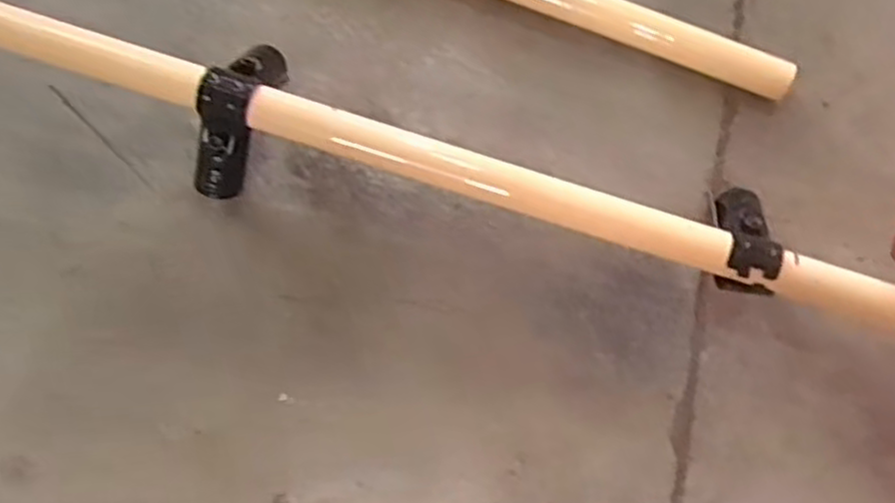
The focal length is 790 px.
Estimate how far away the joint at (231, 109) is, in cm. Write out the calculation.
Endpoints: (263, 44), (200, 193)
Actual span ≈ 10.7 cm
Apparent span = sqrt((263 - 200)^2 + (193 - 44)^2) = 162 px
Depth = focal length * actual span / apparent span = 790 * 10.7 / 162 = 52.2 cm
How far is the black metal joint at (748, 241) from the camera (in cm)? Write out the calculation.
Endpoints: (746, 189), (748, 293)
Actual span ≈ 6.8 cm
Apparent span = sqrt((748 - 746)^2 + (293 - 189)^2) = 104 px
Depth = focal length * actual span / apparent span = 790 * 6.8 / 104 = 51.7 cm
